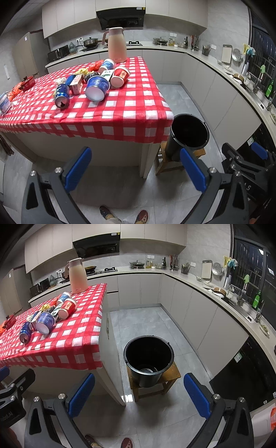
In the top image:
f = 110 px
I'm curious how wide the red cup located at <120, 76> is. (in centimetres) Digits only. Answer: 6
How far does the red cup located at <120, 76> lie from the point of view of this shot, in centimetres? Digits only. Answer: 38
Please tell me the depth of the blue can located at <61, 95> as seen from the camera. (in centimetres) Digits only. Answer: 30
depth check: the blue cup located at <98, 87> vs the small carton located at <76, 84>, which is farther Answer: small carton
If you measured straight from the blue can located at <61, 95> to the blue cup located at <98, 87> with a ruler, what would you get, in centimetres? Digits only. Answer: 14
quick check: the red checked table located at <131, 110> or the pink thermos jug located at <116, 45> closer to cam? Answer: red checked table
